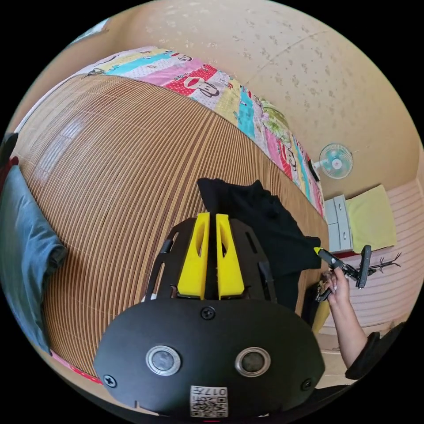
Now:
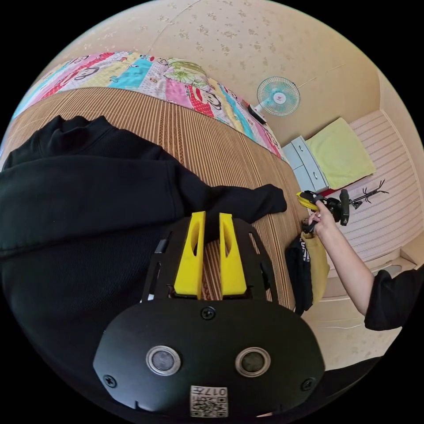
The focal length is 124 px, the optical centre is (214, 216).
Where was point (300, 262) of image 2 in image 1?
[313, 300]
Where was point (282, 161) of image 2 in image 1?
[323, 220]
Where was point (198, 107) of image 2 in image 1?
[284, 167]
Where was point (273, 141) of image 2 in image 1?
[320, 200]
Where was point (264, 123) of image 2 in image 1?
[318, 180]
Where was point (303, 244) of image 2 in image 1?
[319, 288]
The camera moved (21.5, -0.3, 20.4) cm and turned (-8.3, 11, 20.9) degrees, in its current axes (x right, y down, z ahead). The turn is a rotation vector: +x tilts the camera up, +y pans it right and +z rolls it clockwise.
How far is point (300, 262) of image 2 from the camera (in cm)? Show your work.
In image 1: (313, 300)
Lens distortion: too large to triangulate
Estimated depth ~ 38.9 cm
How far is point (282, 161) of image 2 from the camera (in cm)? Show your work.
In image 1: (323, 220)
Lens distortion: too large to triangulate
Estimated depth ~ 80.2 cm
